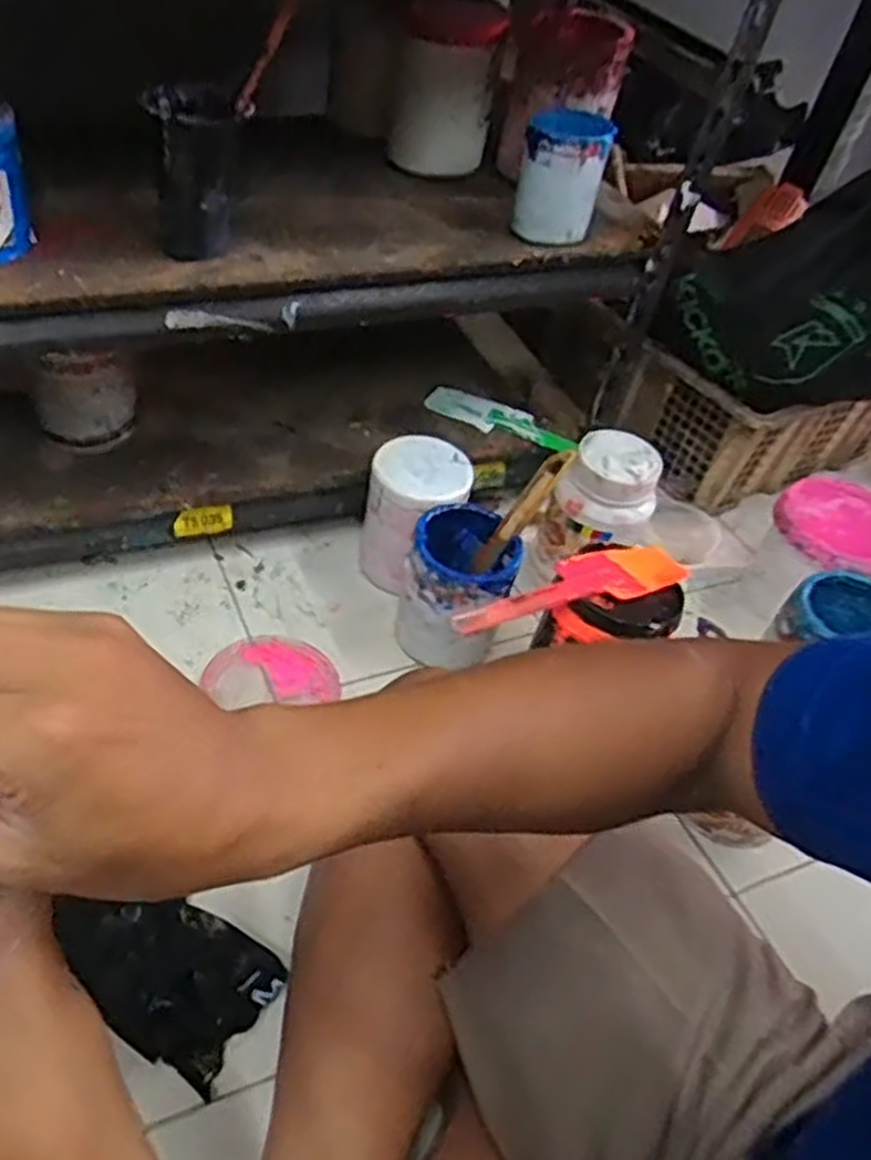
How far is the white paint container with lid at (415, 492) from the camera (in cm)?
90.1
